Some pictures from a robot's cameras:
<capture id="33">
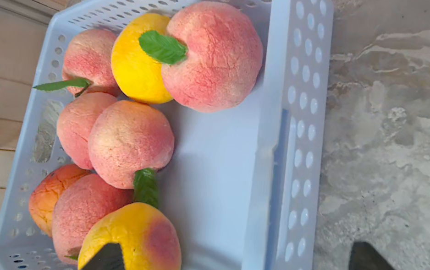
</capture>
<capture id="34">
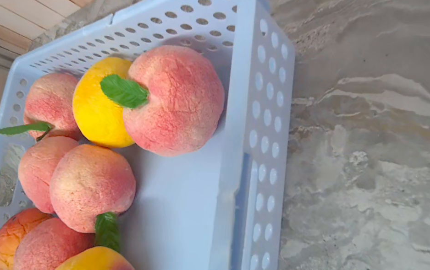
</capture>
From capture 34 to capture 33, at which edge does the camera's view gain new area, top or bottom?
Bottom
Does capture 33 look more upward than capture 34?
No
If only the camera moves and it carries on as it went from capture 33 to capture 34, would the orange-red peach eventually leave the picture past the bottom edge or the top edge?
The bottom edge
